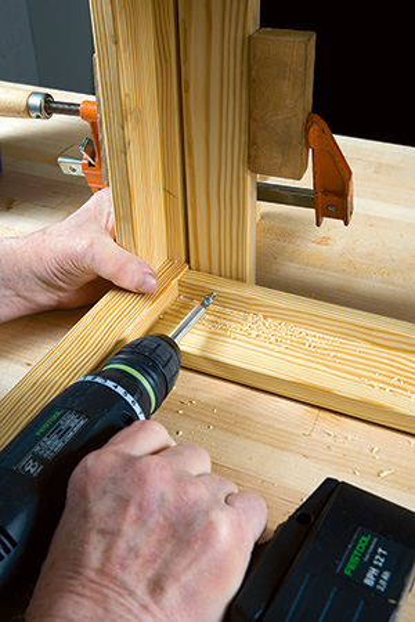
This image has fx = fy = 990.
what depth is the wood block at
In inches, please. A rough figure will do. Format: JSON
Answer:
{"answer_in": 31}
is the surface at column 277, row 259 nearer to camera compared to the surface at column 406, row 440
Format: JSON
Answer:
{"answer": false}
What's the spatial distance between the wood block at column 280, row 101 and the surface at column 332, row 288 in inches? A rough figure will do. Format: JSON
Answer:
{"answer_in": 9}
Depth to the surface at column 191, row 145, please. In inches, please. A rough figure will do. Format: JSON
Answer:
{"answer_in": 33}
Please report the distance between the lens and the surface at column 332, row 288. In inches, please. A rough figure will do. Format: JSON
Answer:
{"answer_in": 37}
